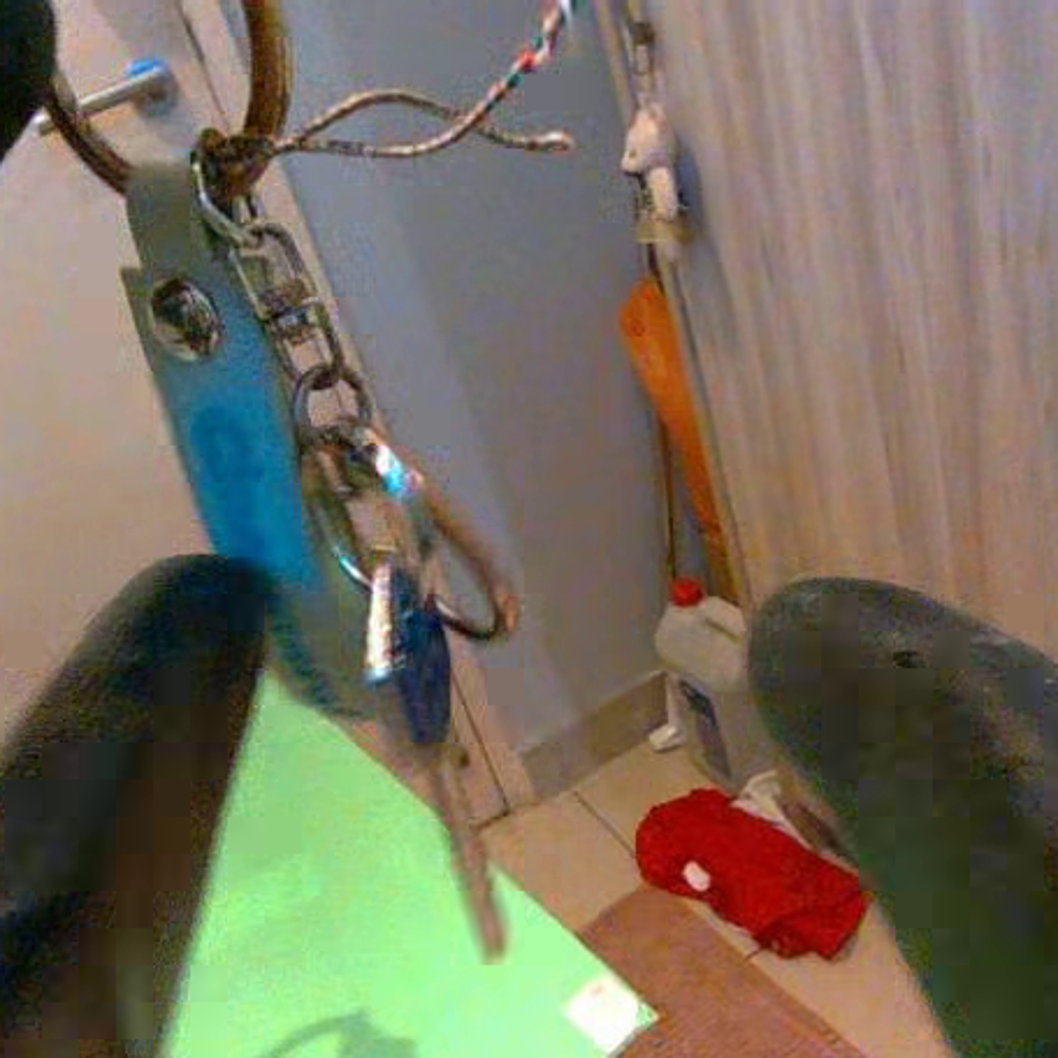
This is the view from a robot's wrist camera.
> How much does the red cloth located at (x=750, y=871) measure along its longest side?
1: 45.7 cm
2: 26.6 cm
2: 26.6 cm
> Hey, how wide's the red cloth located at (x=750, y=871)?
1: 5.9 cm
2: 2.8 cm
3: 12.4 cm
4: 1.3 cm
3: 12.4 cm
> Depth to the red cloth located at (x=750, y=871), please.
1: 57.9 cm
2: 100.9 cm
2: 100.9 cm
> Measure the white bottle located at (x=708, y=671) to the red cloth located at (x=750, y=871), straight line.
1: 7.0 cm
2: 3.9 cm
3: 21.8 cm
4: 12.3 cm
3: 21.8 cm
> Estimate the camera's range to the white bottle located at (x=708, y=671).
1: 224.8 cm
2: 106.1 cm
2: 106.1 cm
